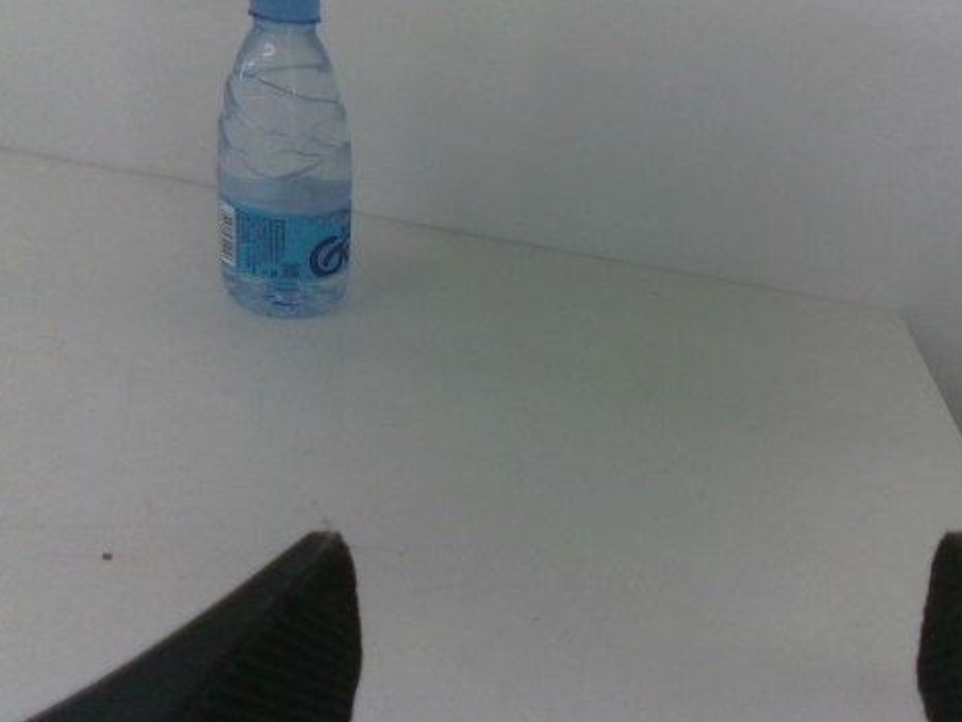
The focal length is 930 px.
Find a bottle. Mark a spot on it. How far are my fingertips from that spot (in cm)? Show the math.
Where the fingertips would meet: pixel (644, 601), depth ≈ 11.9 cm
Bottle: pixel (286, 171), depth ≈ 46.4 cm
Forward = object depth − fingertip depth = 46.4 − 11.9 = 34.5 cm
Right of the fingertips ≈ -15.9 cm
Down from the fingertips ≈ -12.2 cm
Distance = √(forward² + right² + down²) = √(34.5² + (-15.9)² + (-12.2)²) = 39.9 cm
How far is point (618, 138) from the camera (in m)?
0.615
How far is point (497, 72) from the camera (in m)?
0.595
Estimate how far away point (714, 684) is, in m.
0.338
